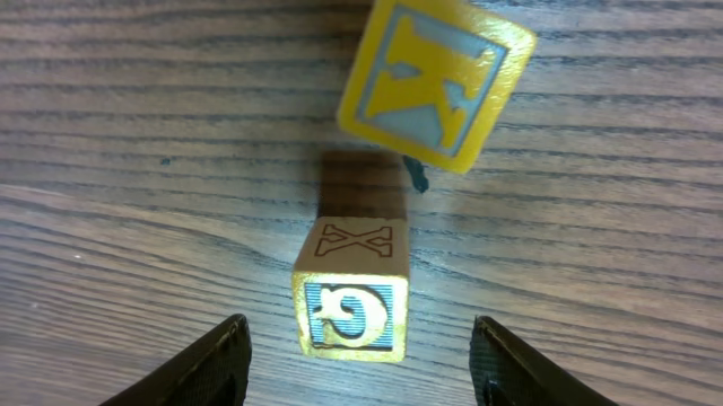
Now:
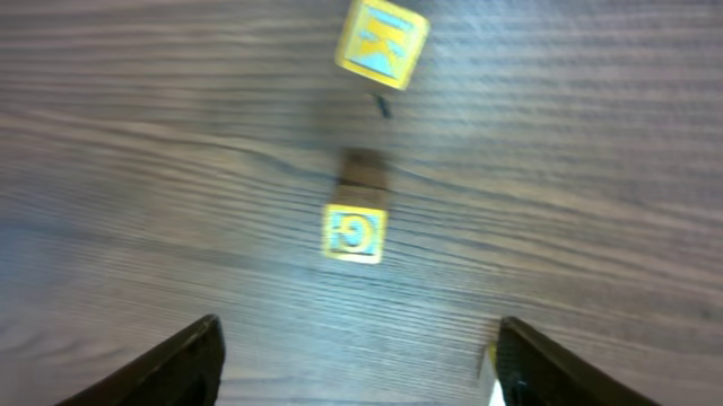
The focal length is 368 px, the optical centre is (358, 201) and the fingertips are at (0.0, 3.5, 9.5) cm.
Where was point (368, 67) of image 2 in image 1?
[399, 132]
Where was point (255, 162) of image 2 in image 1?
[207, 248]
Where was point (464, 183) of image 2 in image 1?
[544, 288]
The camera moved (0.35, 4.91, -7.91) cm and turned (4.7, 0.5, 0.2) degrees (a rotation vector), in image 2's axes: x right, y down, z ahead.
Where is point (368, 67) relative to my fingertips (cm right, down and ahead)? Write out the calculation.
In image 1: (399, 132)
Lens distortion: small
With the camera's turn undone = (399, 132) rotated by (-4.7, -0.5, -0.2) degrees = (395, 163)
Shift in y = 163 - 67 = 96 px
Pixels from centre = 163 - 201 = -38 px
Depth = (focal length * move down - pixels from centre * move ahead) / shift = (368 * 4.91 - (-38) * (-7.91)) / 96 = (1806.88 - 300.58) / 96 = 1506.3 / 96 = 15.7 cm
Right of the camera = (x - centre x) * depth / focal length = (368 - 358) * 15.7 / 368 = 0.4 cm
Down from the camera = (y - centre y) * depth / focal length = (67 - 201) * 15.7 / 368 = -5.7 cm
From the fingertips = (right, down, depth) - fingertips = (0.4, -5.7, 15.7) - (0.0, 3.5, 9.5) = (0.4, -9.2, 6.2) cm
If I closed now, would that point be between the fingertips? no
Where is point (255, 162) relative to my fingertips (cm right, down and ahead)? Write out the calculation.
In image 1: (207, 248)
Lens distortion: small
With the camera's turn undone = (207, 248) rotated by (-4.7, -0.5, -0.2) degrees = (201, 280)
Shift in y = 280 - 162 = 118 px
Pixels from centre = 280 - 201 = 79 px
Depth = (focal length * move down - pixels from centre * move ahead) / shift = (368 * 4.91 - 79 * (-7.91)) / 118 = (1806.88 - (-624.89)) / 118 = 2431.77 / 118 = 20.6 cm
Right of the camera = (x - centre x) * depth / focal length = (255 - 358) * 20.6 / 368 = -5.8 cm
Down from the camera = (y - centre y) * depth / focal length = (162 - 201) * 20.6 / 368 = -2.2 cm
From the fingertips = (right, down, depth) - fingertips = (-5.8, -2.2, 20.6) - (0.0, 3.5, 9.5) = (-5.8, -5.7, 11.1) cm
If I closed now, would that point be between the fingertips? no
